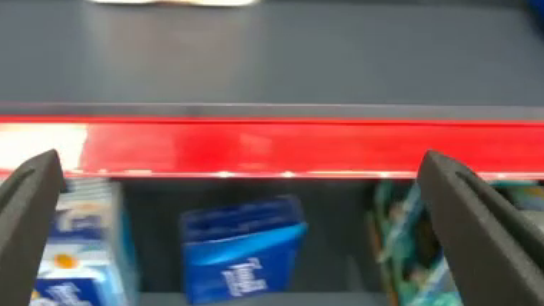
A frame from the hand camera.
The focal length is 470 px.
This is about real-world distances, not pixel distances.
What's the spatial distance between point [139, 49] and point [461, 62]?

about 23.6 cm

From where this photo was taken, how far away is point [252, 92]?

about 31.9 cm

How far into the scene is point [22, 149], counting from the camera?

about 28.2 cm

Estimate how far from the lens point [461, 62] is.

about 37.1 cm

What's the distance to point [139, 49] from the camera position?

about 34.4 cm

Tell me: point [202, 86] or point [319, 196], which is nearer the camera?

point [202, 86]

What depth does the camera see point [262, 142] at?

about 30.6 cm

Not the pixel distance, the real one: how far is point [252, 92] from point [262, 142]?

about 3.7 cm

